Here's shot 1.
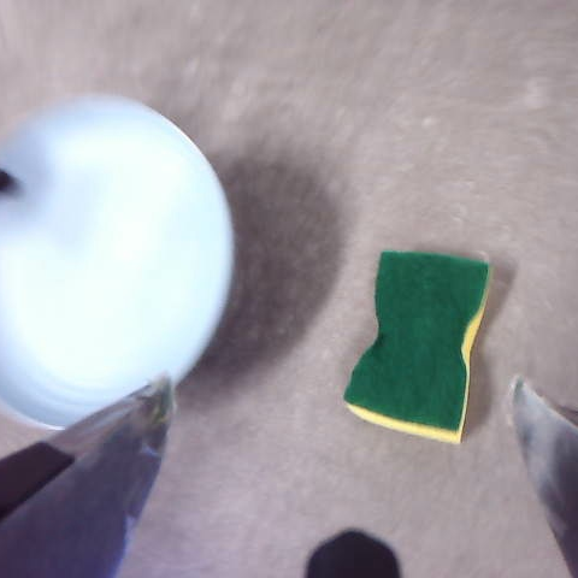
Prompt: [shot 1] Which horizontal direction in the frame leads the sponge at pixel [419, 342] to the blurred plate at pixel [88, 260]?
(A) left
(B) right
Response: (A)

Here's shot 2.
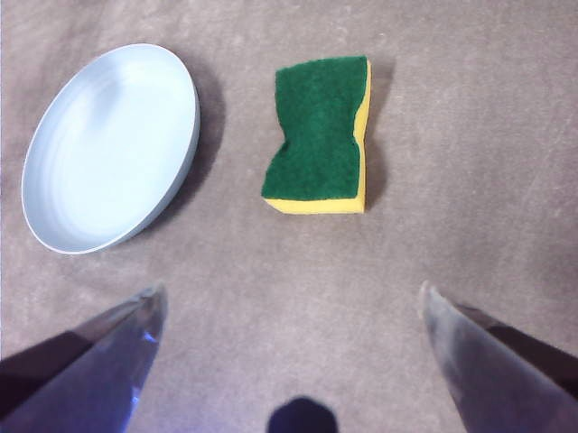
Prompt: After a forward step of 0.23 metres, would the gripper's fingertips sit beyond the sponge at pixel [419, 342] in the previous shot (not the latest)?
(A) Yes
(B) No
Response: (A)

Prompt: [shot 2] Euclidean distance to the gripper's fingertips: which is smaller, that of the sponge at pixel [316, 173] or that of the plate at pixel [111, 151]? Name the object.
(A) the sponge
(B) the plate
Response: (A)

